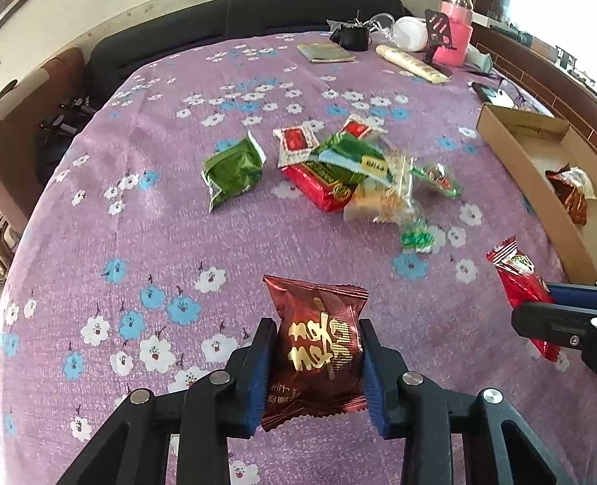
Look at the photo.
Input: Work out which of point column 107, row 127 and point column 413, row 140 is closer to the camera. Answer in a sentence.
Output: In the depth comparison of point column 107, row 127 and point column 413, row 140, the closer one is point column 413, row 140.
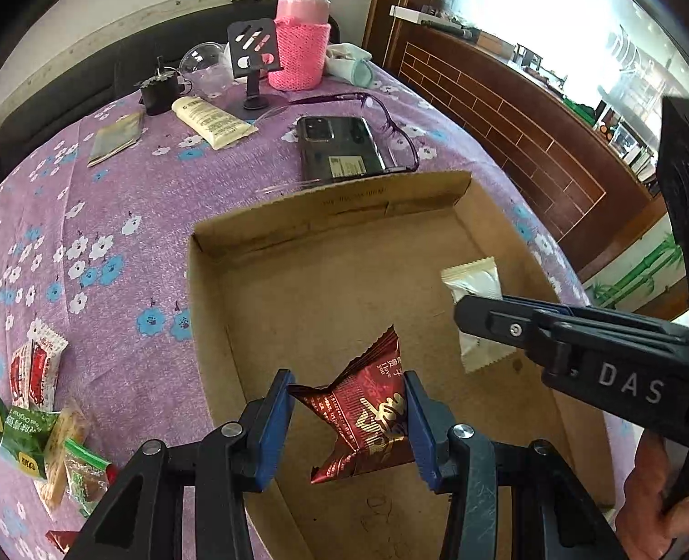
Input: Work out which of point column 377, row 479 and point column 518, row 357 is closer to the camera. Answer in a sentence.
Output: In the depth comparison of point column 377, row 479 and point column 518, row 357, the closer one is point column 377, row 479.
